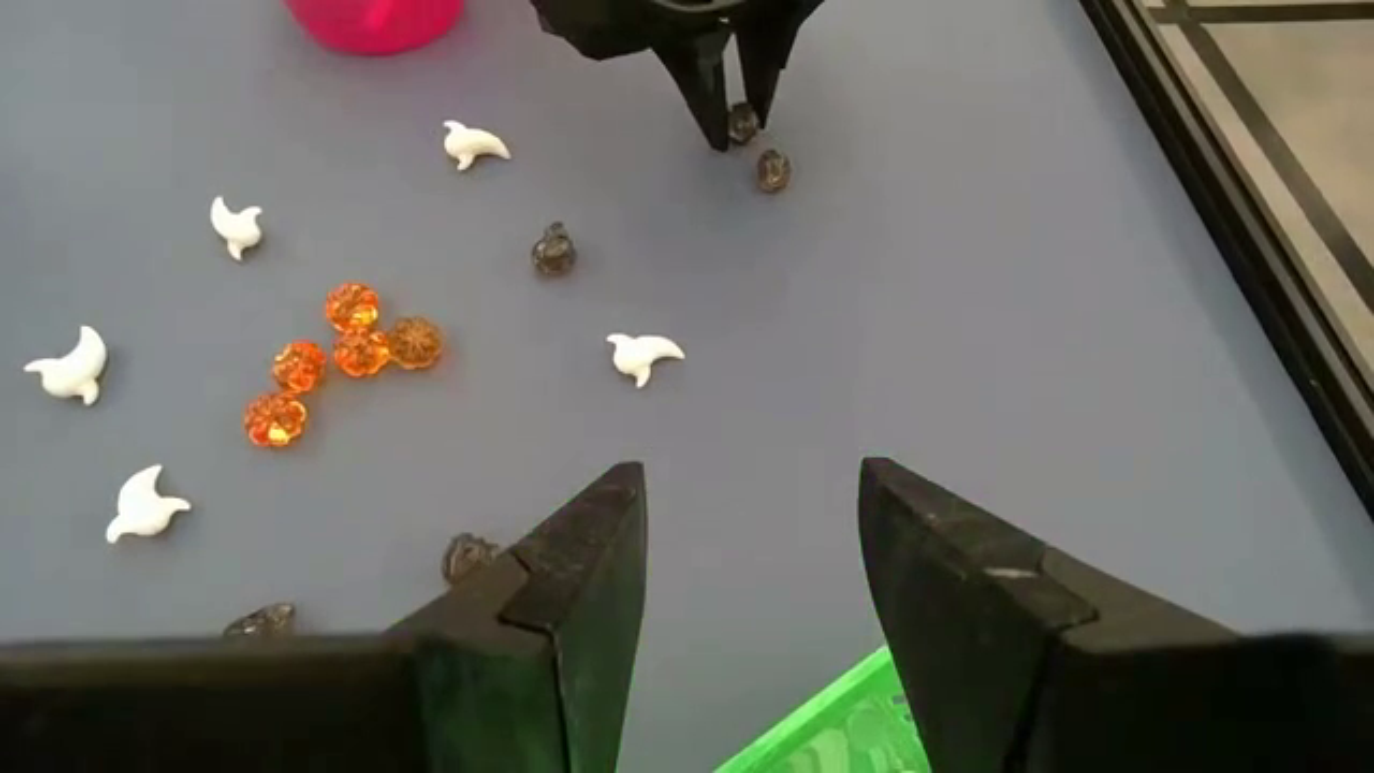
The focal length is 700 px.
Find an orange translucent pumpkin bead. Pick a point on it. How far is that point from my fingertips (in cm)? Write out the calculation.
Where the fingertips would meet: pixel (750, 508), depth ~ 10.9 cm
Orange translucent pumpkin bead: pixel (351, 301), depth ~ 31.4 cm
Forward = object depth - fingertip depth = 31.4 - 10.9 = 20.5 cm
Right of the fingertips ~ -16.0 cm
Down from the fingertips ~ -5.8 cm
Total distance = sqrt(forward**2 + right**2 + down**2) = sqrt(20.5**2 + (-16.0)**2 + (-5.8)**2) = 26.6 cm
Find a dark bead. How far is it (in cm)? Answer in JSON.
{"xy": [554, 254], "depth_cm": 32.9}
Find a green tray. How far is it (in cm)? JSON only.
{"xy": [846, 733], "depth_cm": 23.6}
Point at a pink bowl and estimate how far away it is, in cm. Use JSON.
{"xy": [374, 31], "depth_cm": 38.5}
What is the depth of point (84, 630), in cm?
25.5
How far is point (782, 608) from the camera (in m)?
0.270
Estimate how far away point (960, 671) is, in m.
0.074
